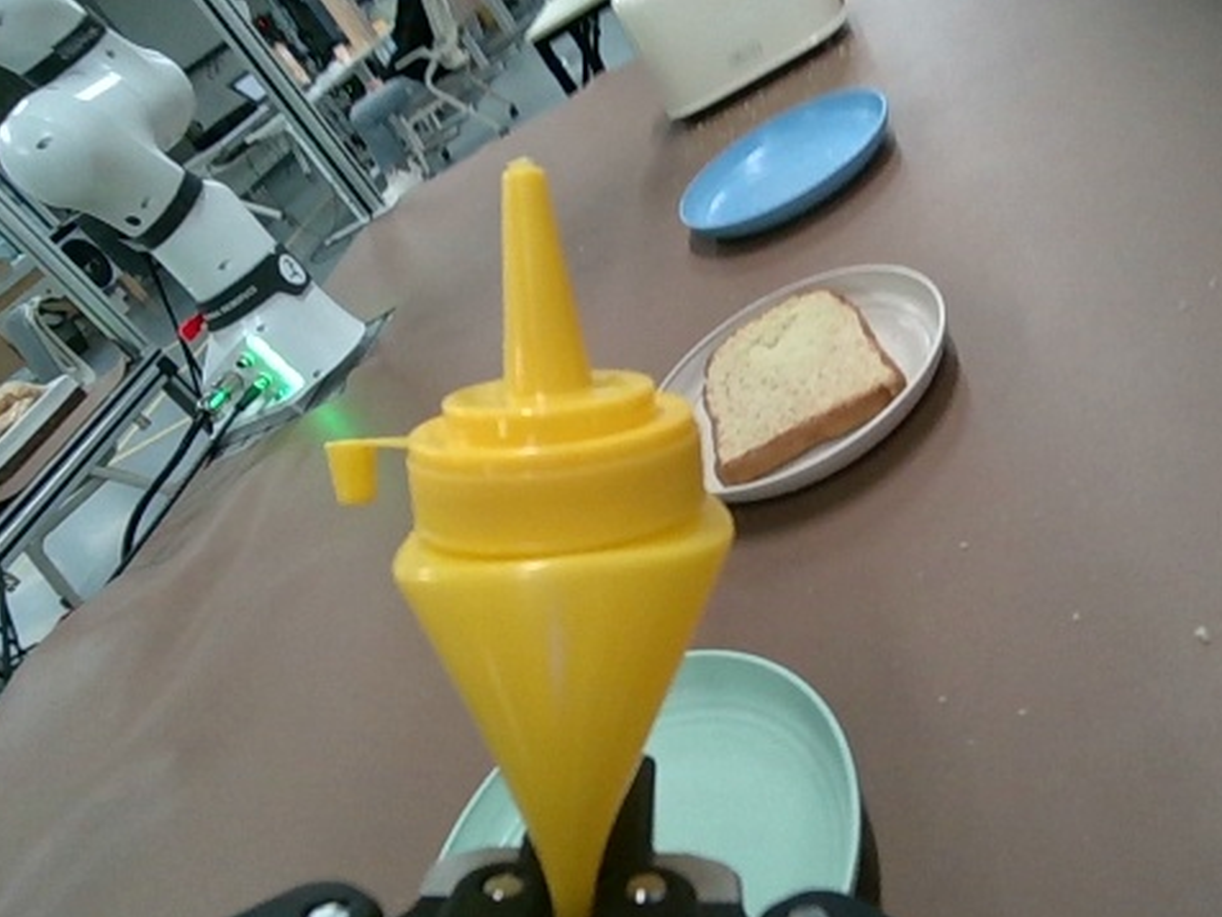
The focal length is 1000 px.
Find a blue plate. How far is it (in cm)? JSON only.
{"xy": [786, 165], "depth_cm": 86.0}
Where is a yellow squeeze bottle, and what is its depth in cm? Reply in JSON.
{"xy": [558, 563], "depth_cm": 11.2}
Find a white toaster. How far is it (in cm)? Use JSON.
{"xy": [743, 1], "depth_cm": 106.5}
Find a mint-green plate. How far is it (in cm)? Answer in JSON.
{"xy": [758, 784], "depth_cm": 39.8}
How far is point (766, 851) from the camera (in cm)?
37.5
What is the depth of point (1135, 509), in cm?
41.0
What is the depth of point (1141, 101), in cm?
66.0
